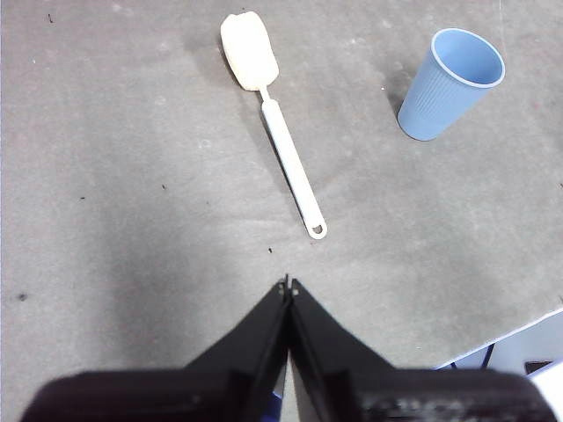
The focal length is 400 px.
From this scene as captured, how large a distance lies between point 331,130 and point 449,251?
19.1 centimetres

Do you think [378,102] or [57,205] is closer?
[57,205]

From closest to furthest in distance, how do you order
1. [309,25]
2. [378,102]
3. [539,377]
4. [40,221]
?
[40,221] < [539,377] < [378,102] < [309,25]

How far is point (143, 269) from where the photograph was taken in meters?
0.356

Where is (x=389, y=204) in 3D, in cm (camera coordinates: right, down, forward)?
(11.2, -0.8, 44.2)

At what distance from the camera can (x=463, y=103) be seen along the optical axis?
1.383 feet

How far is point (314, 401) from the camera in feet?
0.273

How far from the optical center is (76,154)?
1.292ft

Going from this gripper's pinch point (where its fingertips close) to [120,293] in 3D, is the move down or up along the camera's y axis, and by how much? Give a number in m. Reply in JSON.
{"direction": "down", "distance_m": 0.043}

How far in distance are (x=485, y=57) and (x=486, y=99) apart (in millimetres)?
142

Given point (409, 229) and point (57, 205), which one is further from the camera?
point (409, 229)

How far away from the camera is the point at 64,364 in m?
0.311

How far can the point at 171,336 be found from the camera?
0.336 meters

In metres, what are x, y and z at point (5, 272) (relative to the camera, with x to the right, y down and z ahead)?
(-0.234, 0.050, 0.332)

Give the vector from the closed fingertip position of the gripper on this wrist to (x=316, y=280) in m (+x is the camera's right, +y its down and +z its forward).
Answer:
(0.027, 0.040, 0.251)

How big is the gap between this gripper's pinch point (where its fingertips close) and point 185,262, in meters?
0.252

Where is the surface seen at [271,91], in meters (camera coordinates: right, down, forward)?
(-0.020, -0.146, 0.485)

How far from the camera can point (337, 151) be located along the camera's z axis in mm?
462

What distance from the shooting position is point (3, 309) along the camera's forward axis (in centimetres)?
32.0

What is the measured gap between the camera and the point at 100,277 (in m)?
0.346

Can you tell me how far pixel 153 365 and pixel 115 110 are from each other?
0.265m

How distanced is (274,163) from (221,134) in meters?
0.067

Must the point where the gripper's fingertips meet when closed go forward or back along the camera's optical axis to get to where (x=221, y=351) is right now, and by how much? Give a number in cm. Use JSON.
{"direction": "back", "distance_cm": 4.7}

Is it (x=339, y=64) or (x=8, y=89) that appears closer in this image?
(x=8, y=89)

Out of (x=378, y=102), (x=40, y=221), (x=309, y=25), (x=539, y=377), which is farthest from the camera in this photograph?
(x=309, y=25)

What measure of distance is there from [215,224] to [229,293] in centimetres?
7.0

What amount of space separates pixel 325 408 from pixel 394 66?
55.0 cm
